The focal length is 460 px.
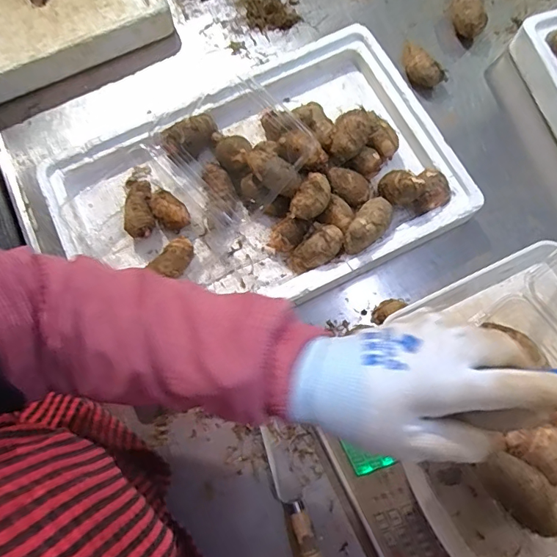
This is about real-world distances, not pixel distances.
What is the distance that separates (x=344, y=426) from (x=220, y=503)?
282mm

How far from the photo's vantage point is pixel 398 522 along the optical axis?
1.464 feet

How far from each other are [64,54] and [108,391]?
54.0 cm

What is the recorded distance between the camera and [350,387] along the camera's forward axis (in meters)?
0.27

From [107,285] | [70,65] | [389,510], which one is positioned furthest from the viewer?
[70,65]

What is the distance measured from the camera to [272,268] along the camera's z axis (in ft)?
1.82

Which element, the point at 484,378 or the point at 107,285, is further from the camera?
the point at 107,285

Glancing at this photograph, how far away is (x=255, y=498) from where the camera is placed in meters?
0.49

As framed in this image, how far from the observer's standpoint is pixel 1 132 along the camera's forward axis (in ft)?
2.15

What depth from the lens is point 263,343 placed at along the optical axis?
278 mm

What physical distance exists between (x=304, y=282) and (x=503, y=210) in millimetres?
277

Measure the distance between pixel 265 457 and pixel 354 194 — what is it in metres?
0.32

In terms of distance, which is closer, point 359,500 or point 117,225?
point 359,500

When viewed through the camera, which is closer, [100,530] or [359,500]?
[100,530]

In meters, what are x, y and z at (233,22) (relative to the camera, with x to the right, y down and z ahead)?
(-0.069, -0.385, 0.680)

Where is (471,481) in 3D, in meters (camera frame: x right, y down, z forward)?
(0.164, 0.172, 0.391)

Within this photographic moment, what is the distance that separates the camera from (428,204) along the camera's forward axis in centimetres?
53.7

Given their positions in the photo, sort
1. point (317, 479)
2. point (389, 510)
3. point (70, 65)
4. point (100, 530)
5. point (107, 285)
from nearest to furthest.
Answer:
1. point (100, 530)
2. point (107, 285)
3. point (389, 510)
4. point (317, 479)
5. point (70, 65)

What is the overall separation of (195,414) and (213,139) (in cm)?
33.9

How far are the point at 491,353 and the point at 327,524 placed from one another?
12.69 inches

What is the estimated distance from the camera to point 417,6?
67.2 centimetres

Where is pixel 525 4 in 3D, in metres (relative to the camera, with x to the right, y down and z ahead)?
(0.367, -0.409, 0.676)

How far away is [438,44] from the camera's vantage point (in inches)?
25.76
